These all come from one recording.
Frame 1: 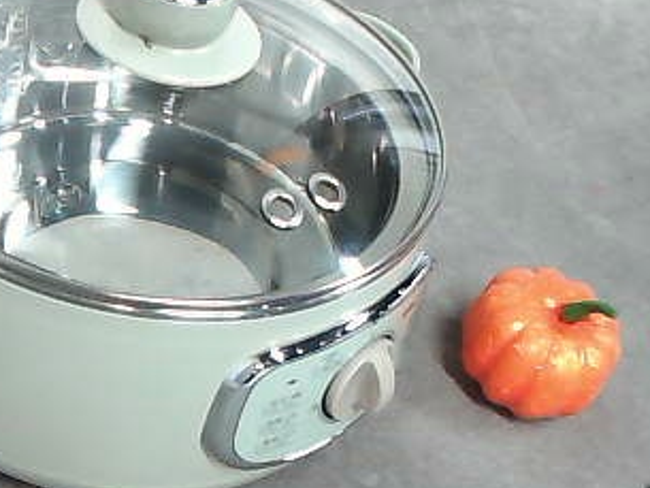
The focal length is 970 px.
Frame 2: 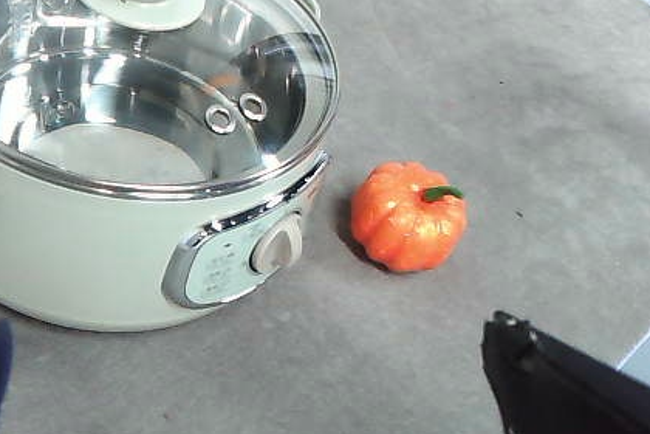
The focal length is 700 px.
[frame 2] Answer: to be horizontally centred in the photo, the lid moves right.
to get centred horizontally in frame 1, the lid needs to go right.
